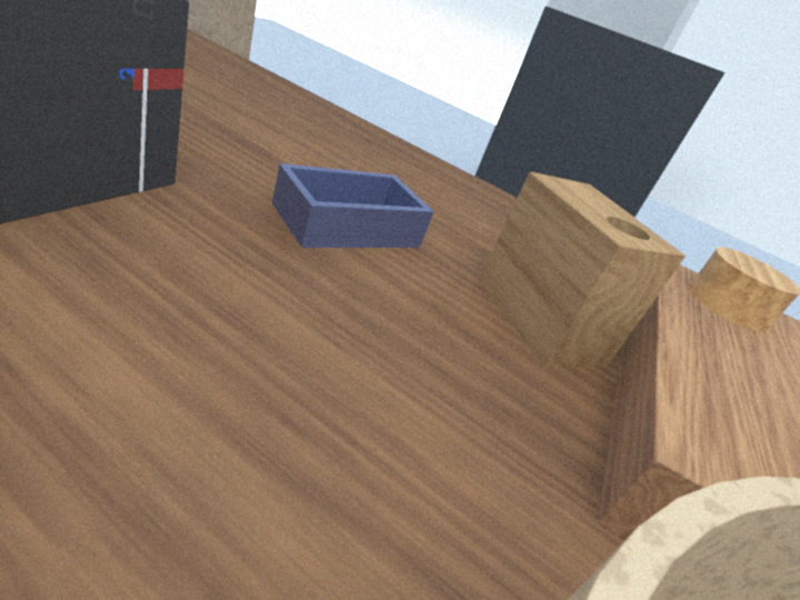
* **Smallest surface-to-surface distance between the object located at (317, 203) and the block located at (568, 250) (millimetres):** 39 mm
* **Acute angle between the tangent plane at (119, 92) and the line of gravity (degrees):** 0 degrees
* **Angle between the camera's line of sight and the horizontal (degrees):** 32 degrees
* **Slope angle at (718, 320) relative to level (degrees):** 2 degrees
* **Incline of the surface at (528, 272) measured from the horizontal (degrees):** 90 degrees
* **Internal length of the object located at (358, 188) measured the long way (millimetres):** 65 mm
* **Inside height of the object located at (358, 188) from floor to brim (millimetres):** 19 mm
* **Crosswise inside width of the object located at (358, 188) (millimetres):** 37 mm
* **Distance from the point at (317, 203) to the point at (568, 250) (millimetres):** 117 mm
